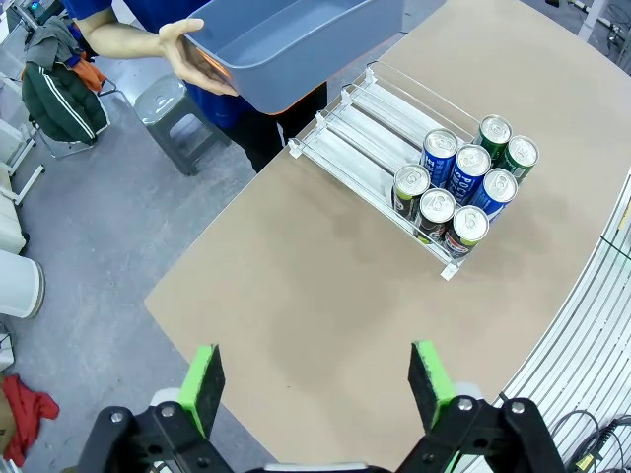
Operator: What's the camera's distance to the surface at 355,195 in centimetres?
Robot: 63.1
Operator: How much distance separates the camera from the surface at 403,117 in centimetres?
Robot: 64.9
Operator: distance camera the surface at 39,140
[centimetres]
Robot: 220.4
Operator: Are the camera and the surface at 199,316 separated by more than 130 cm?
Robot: nope
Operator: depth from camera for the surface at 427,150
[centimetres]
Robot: 47.9
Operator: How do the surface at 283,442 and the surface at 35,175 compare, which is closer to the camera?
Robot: surface at 283,442
